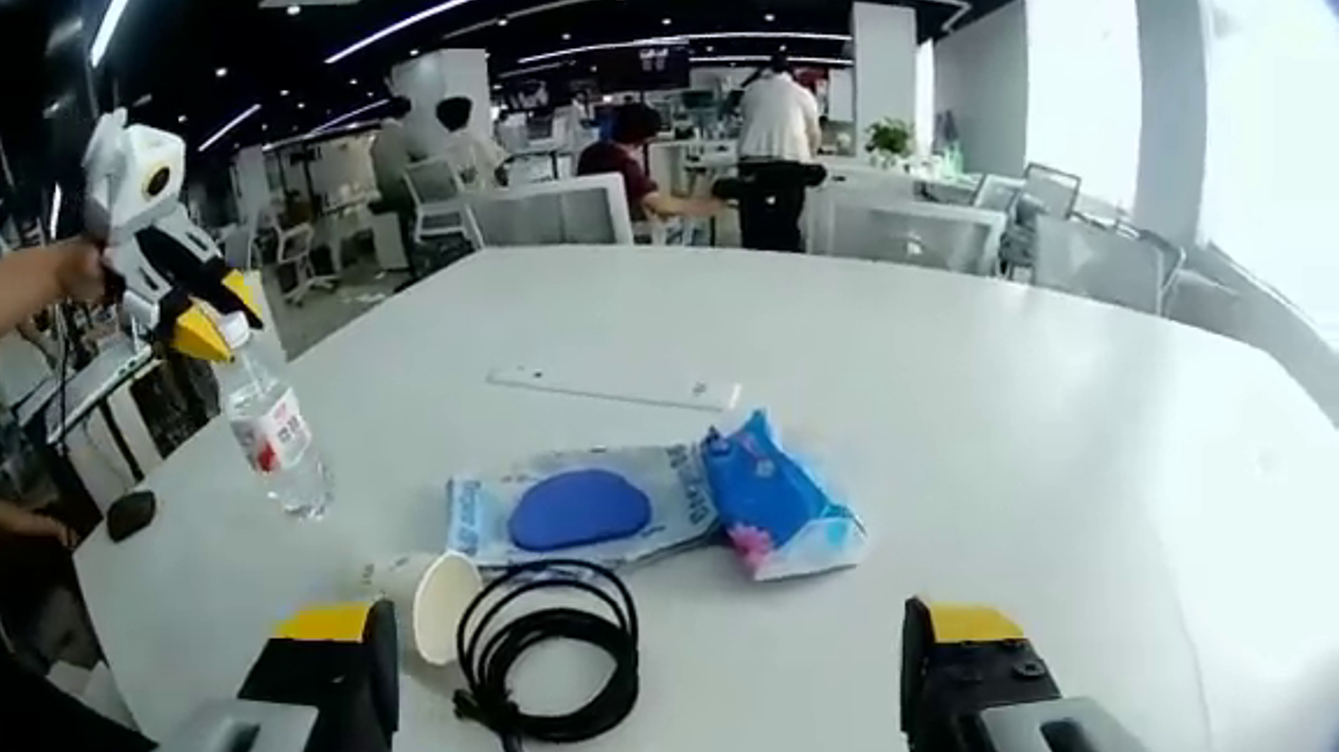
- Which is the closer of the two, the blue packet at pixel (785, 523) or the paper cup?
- the paper cup
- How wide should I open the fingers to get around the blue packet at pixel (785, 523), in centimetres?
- approximately 7.4 cm
